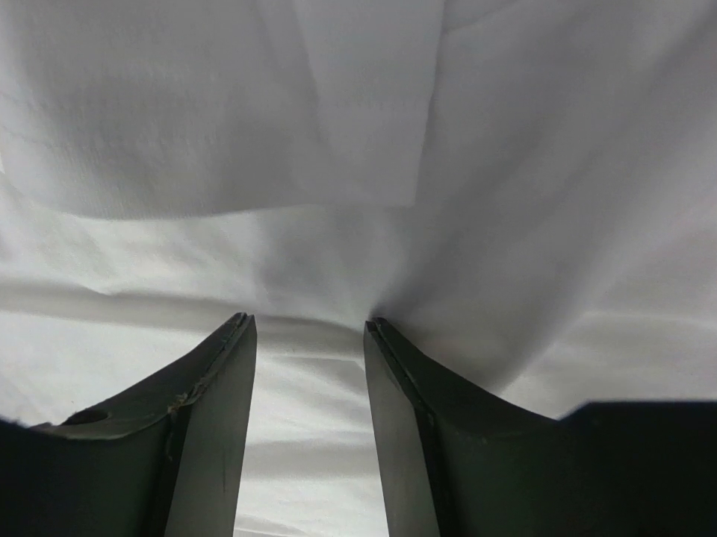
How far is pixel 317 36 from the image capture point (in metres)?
0.10

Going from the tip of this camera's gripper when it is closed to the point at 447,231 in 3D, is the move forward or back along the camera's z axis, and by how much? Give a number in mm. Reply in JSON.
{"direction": "back", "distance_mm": 24}

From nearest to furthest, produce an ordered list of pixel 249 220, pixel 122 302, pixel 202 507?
pixel 202 507 < pixel 249 220 < pixel 122 302

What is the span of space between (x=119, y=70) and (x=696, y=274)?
0.461 feet

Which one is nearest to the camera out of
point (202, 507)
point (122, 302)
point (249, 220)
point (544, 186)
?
point (202, 507)

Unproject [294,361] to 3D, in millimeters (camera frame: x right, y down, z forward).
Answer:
(-23, 33, 172)

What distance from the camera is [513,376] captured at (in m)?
0.15

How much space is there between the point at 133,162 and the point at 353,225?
60mm

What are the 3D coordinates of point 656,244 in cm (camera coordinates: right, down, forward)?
(6.6, -0.5, 11.3)

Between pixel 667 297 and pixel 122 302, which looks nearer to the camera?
pixel 667 297

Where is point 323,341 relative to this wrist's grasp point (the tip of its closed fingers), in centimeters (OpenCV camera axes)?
(0.4, 0.8, 1.4)

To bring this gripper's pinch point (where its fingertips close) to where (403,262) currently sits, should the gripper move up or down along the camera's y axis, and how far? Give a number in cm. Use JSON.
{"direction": "up", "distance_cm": 1.8}

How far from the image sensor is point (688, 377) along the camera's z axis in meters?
0.14

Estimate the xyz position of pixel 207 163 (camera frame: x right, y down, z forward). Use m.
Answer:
(-0.039, -0.027, 0.119)

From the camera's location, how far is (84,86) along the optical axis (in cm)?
10.7

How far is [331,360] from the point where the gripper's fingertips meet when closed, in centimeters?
2.6

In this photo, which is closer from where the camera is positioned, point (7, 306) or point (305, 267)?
point (305, 267)

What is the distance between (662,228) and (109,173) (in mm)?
132

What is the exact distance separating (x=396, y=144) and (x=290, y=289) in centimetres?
6.0

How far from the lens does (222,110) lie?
0.363ft

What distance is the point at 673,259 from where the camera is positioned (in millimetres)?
117

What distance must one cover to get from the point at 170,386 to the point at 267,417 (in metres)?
0.12

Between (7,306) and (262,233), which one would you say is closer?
(262,233)

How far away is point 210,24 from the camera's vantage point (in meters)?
0.10

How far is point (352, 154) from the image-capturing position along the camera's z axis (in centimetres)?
11.5

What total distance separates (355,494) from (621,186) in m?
0.20

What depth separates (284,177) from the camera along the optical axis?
0.12 metres
